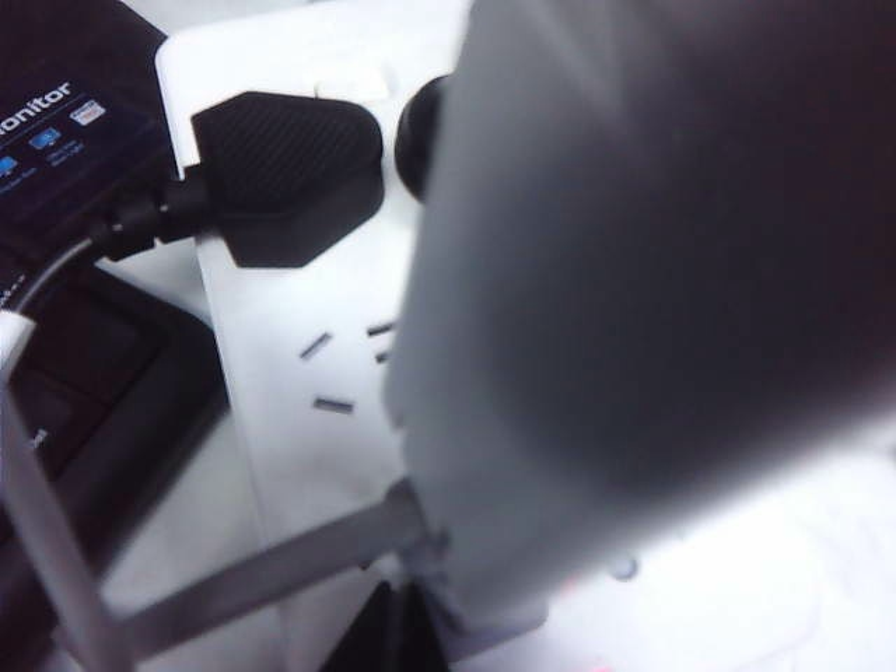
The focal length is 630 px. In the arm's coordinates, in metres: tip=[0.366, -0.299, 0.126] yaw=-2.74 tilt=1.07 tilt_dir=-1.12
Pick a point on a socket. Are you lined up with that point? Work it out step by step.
Socket: pixel (296, 300)
Spot straight below the gripper: (397, 592)
Gap right in the image ≈ -0.027 m
Gap up in the image ≈ 0.059 m
Image right, in the arm's axes = (cos(yaw), sin(yaw)) = (cos(-2.74), sin(-2.74)) = (-0.920, -0.391)
Image up, in the arm's axes = (-sin(yaw), cos(yaw)) = (0.391, -0.920)
Move = gap right × image right + gap up × image up = -0.027 × (-0.920, -0.391) + 0.059 × (0.391, -0.920) = (0.048, -0.044) m
New position = tip + move = (0.366, -0.299) + (0.048, -0.044) = (0.414, -0.343) m
Distance to move = √(0.048² + (-0.044)²) = 0.065 m
Lined up (within 0.02 m)? 0.065 ≥ 0.02, so no
